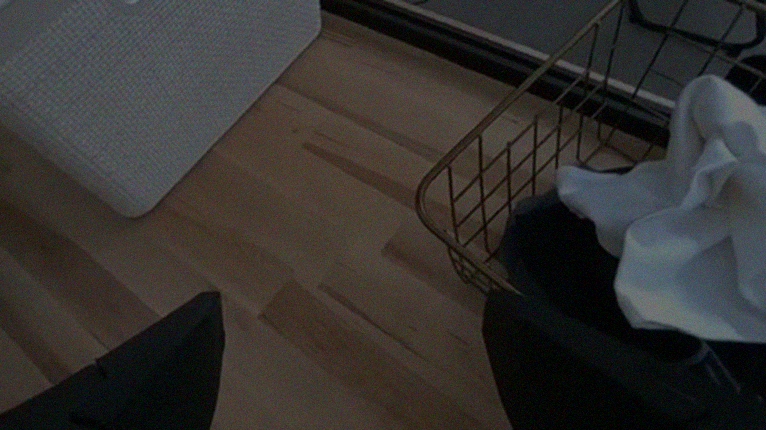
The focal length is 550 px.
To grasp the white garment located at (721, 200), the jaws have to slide right.
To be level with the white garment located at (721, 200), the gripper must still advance 146 mm.
